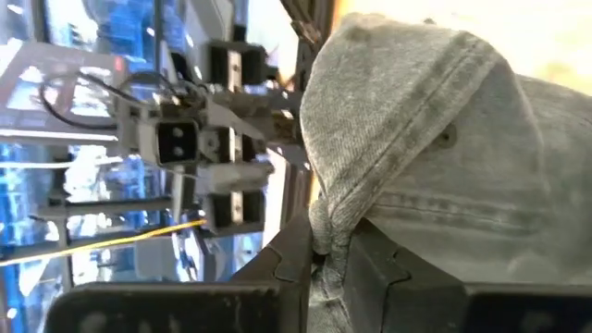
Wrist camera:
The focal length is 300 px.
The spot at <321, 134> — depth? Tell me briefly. That's 9.5 centimetres.
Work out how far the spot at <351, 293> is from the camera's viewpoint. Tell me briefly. That's 8.2 centimetres.
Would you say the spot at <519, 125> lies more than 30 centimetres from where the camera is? no
